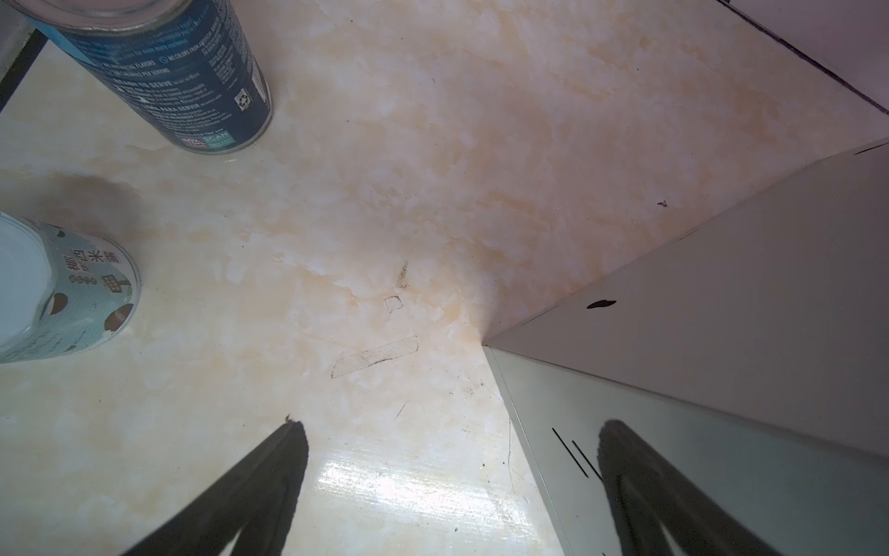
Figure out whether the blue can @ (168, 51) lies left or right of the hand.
I'm going with left.
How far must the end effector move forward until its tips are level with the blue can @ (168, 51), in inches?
About 4.7 inches.
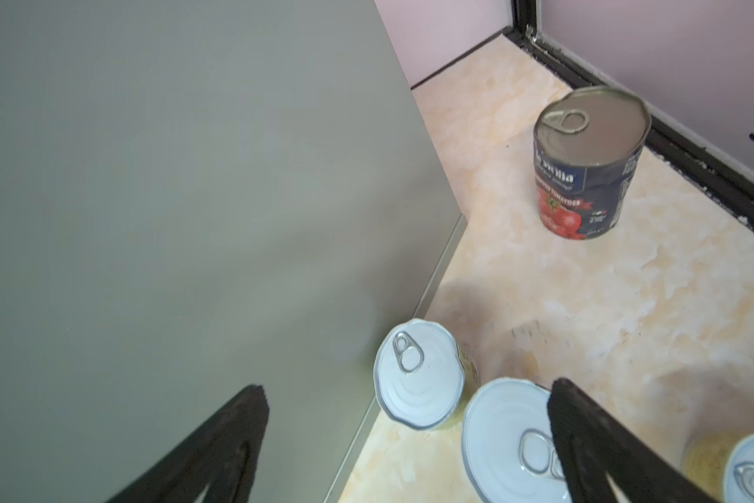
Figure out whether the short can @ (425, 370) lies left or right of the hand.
I'm going with right.
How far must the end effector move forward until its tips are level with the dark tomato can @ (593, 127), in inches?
About 6.4 inches.
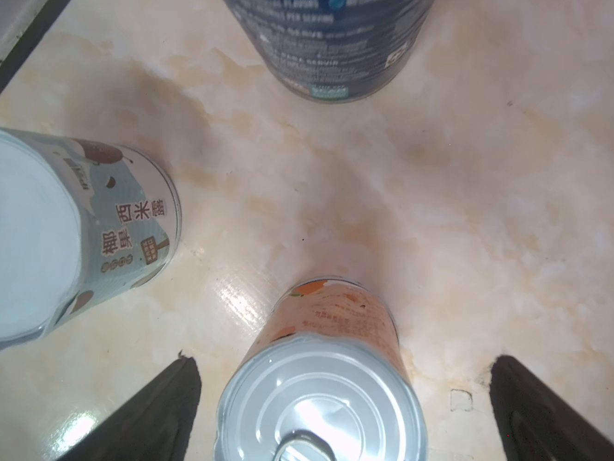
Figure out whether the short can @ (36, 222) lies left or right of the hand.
I'm going with left.
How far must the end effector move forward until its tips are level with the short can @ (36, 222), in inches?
About 1.2 inches.
